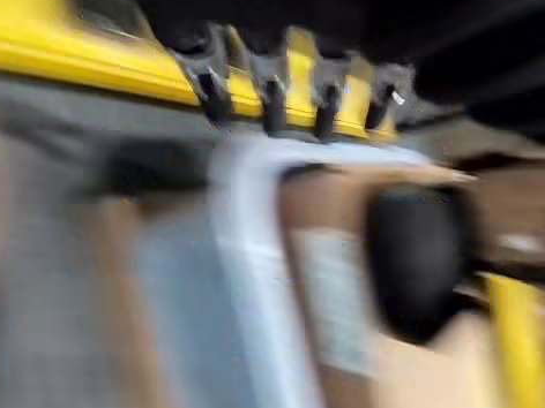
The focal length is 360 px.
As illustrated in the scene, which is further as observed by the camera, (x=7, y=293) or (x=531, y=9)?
(x=7, y=293)

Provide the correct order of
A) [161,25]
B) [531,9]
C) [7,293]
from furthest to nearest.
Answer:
1. [7,293]
2. [161,25]
3. [531,9]

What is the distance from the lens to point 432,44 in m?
0.063

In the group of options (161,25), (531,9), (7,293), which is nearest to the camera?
(531,9)

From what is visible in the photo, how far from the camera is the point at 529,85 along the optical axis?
64 millimetres

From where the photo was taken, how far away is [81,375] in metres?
0.624

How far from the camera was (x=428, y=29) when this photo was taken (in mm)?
60

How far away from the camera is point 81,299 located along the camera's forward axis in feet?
2.080

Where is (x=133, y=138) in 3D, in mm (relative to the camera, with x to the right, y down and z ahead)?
(-259, -122, 716)

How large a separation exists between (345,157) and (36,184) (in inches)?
20.08

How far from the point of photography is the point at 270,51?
110mm

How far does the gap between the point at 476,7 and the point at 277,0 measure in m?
0.035

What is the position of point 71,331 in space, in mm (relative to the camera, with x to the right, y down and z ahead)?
(-321, 206, 621)

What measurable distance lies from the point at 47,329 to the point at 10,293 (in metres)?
0.077

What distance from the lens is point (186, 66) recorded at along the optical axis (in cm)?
11.4

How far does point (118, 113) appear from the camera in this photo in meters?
0.703

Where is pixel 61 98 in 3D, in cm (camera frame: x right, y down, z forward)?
(-34.4, -17.4, 64.1)

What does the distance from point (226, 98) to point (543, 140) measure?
0.350 feet

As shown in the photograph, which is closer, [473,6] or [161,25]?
[473,6]

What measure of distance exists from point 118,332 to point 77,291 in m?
0.095

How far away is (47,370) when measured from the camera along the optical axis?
594 millimetres

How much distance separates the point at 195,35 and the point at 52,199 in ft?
2.018

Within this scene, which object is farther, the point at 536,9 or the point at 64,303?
the point at 64,303
